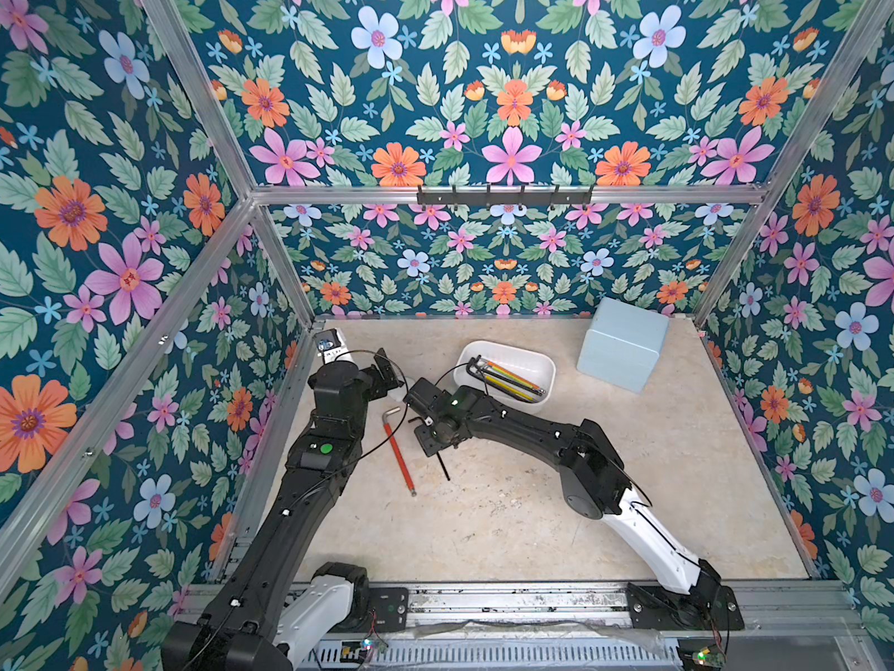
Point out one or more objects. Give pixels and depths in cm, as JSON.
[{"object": "aluminium base rail", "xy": [640, 615], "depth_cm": 74.1}, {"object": "red handled hex key", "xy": [386, 426], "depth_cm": 99.4}, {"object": "pale blue stacked box", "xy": [624, 345], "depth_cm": 94.9}]
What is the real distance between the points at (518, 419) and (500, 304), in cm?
64.4
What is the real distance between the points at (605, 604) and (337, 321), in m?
1.00
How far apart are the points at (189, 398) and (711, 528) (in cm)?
108.5
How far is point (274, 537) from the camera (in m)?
0.46
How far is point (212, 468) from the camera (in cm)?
85.9
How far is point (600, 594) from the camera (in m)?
0.77
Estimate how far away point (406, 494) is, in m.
0.90
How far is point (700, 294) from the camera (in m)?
1.21
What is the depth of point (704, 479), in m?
0.92
